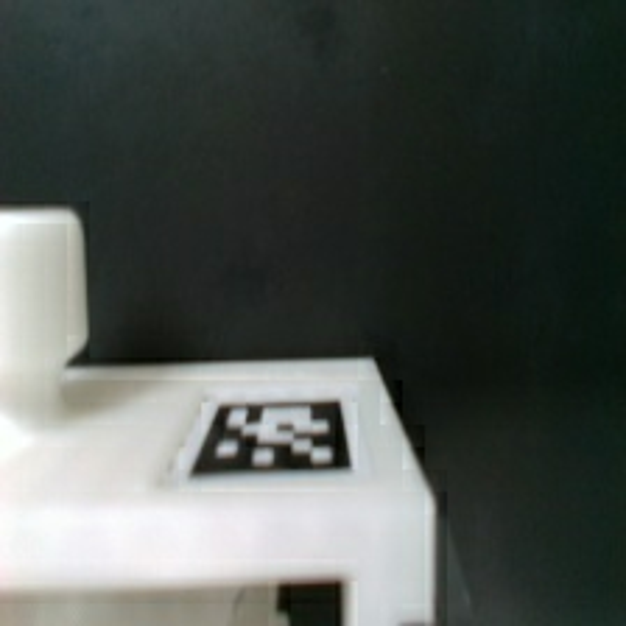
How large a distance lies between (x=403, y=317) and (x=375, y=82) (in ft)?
0.088

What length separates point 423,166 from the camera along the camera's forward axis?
0.288 ft

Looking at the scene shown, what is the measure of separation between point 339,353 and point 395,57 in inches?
1.37

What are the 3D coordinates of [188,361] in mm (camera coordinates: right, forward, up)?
(-27, 91, -6)

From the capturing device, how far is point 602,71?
8.6cm

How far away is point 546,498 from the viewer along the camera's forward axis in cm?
9.4

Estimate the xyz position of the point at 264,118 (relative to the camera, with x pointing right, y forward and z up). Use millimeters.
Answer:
(-10, 87, 21)

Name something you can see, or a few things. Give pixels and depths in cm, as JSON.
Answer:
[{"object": "knob", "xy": [40, 280], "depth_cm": 6.7}]

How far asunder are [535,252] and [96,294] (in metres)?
0.089

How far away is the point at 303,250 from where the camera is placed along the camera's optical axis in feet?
0.292

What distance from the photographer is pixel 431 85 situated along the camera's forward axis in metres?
0.086

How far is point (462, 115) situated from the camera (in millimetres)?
87

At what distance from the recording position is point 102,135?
87 millimetres

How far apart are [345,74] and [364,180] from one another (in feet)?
0.040

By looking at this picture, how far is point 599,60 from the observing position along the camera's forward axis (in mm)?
86
